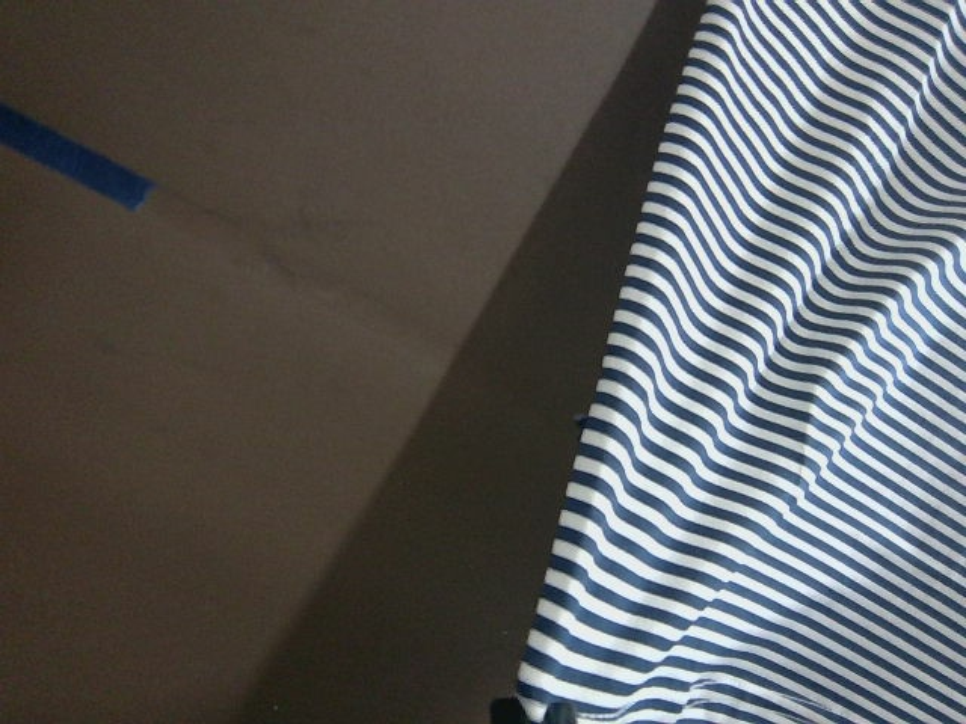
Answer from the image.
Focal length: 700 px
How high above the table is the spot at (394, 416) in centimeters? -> approx. 0.0 centimetres
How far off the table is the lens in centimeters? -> approx. 21.9 centimetres
